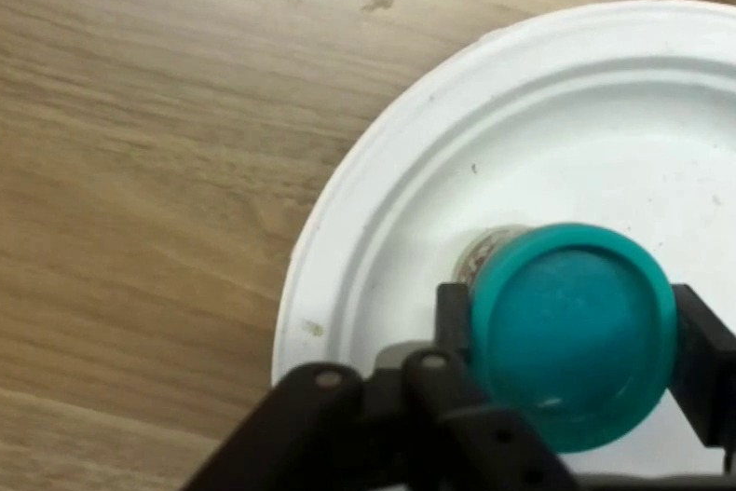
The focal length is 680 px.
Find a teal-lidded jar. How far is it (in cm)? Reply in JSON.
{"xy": [572, 295], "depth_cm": 15.5}
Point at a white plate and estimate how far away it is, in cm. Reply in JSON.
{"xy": [680, 123], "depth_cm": 20.6}
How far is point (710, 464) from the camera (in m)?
0.22
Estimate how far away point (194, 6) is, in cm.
20.2
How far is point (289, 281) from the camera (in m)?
0.19
